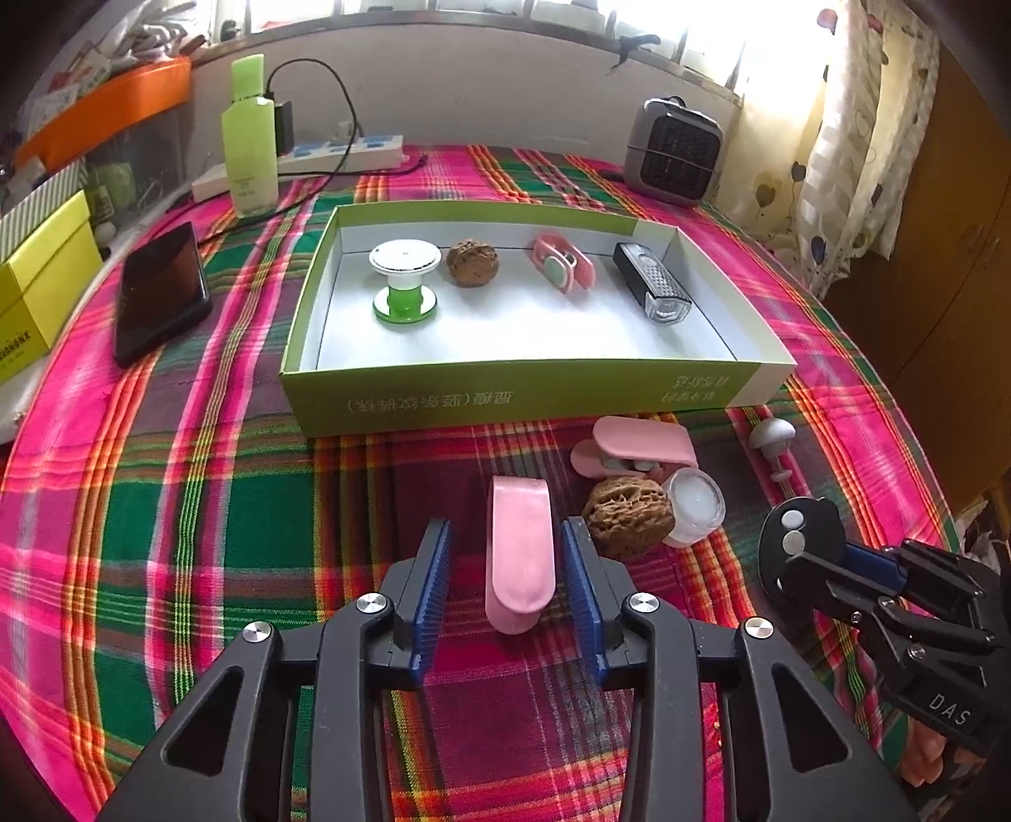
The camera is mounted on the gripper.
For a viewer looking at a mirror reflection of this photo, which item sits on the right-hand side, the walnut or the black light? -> the walnut
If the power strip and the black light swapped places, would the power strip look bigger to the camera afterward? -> yes
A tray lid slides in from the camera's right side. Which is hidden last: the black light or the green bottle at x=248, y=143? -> the green bottle
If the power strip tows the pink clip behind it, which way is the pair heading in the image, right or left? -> left
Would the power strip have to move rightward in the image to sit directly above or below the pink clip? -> yes
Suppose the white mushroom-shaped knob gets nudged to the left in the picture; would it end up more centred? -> yes
